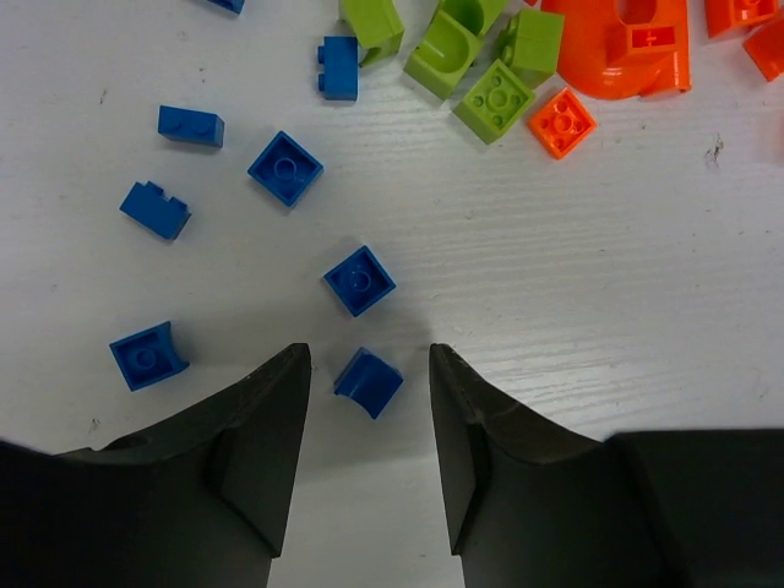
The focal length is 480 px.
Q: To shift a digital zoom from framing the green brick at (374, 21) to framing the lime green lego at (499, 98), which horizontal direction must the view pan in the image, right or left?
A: right
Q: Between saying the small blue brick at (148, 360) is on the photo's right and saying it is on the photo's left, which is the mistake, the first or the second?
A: the first
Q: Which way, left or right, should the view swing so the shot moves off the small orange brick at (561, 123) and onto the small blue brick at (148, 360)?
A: left
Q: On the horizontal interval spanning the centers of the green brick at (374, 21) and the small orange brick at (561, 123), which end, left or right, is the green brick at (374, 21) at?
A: left
